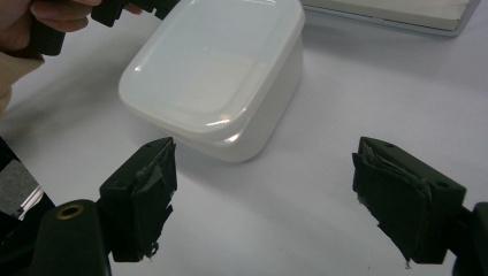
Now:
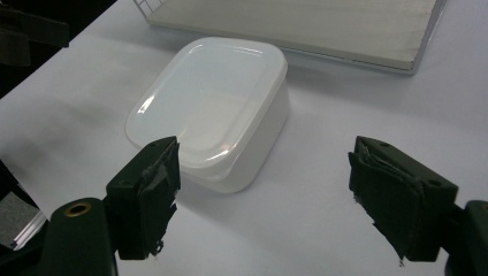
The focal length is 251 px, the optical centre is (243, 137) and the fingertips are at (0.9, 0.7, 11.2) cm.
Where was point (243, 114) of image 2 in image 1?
[253, 73]
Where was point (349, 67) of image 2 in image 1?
[377, 27]
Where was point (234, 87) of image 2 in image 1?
[242, 43]
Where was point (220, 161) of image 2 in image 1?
[226, 127]
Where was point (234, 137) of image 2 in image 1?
[242, 100]
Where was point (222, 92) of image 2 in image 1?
[228, 49]
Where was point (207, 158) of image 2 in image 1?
[211, 122]
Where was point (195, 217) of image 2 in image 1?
[197, 189]
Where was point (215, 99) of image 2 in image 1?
[221, 56]
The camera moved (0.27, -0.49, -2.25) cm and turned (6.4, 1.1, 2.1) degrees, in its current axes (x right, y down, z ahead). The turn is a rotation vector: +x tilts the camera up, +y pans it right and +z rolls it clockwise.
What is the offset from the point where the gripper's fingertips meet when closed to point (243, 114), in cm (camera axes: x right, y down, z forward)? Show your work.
Match in image 1: (253, 73)
Lens distortion: small
Corrected for the turn = (253, 73) rotated by (-6.4, -1.1, -2.1) degrees = (246, 102)
Shift in y = 102 - 114 = -12 px
Pixels from centre = 102 - 137 = -35 px
Depth = (focal length * move down - pixels from centre * move ahead) / shift = (251 * (-0.49) - (-35) * (-2.25)) / (-12) = (-122.99 - 78.75) / (-12) = -201.74 / (-12) = 16.8 cm
Right of the camera = (x - centre x) * depth / focal length = (243 - 243) * 16.8 / 251 = 0.0 cm
Down from the camera = (y - centre y) * depth / focal length = (114 - 137) * 16.8 / 251 = -1.5 cm
From the fingertips = (right, down, depth) - fingertips = (0.0, -1.5, 16.8) - (0.9, 0.7, 11.2) = (-0.9, -2.2, 5.6) cm
Would closing now pinch that exact spot? no
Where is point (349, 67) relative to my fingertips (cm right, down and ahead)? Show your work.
Match in image 1: (377, 27)
Lens distortion: small
Corrected for the turn = (377, 27) rotated by (-6.4, -1.1, -2.1) degrees = (362, 55)
Shift in x = 362 - 349 = 13 px
Pixels from centre = 362 - 243 = 119 px
Depth = (focal length * move right - pixels from centre * move ahead) / shift = (251 * 0.27 - 119 * (-2.25)) / 13 = (67.77 - (-267.75)) / 13 = 335.52 / 13 = 25.8 cm
Right of the camera = (x - centre x) * depth / focal length = (349 - 243) * 25.8 / 251 = 10.9 cm
Down from the camera = (y - centre y) * depth / focal length = (67 - 137) * 25.8 / 251 = -7.2 cm
From the fingertips = (right, down, depth) - fingertips = (10.9, -7.2, 25.8) - (0.9, 0.7, 11.2) = (10.0, -7.9, 14.6) cm
Would closing now pinch that exact spot? no
